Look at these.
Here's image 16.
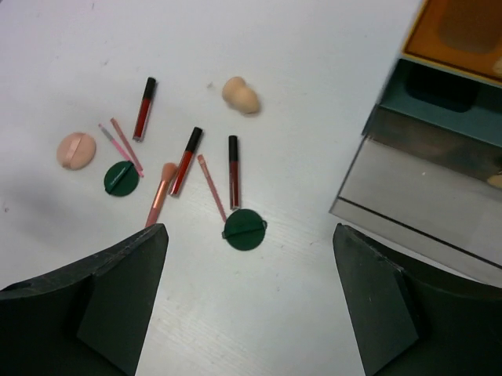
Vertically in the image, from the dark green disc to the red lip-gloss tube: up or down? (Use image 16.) Up.
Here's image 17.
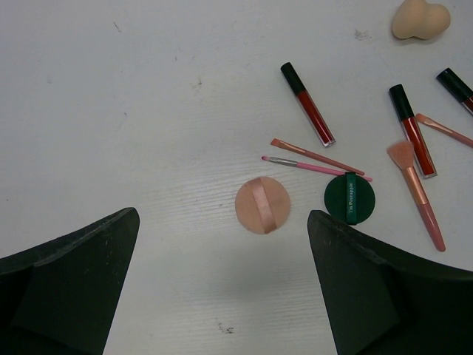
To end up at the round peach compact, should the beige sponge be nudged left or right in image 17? Left.
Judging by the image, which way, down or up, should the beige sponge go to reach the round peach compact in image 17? Down.
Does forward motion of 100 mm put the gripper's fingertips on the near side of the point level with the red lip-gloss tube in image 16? Yes.
